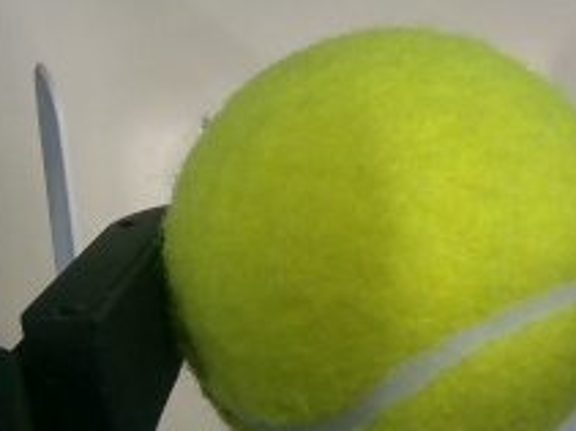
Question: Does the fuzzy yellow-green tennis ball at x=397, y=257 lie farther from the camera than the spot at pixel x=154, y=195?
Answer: No.

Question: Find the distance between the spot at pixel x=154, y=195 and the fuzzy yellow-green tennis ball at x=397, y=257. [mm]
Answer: 234 millimetres.

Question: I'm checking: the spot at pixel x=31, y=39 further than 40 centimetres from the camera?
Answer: No.

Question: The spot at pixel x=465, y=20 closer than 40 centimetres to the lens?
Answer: Yes.

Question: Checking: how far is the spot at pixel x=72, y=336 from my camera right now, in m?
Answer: 0.070 metres.

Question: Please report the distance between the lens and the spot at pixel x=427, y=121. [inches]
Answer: 2.8 inches.

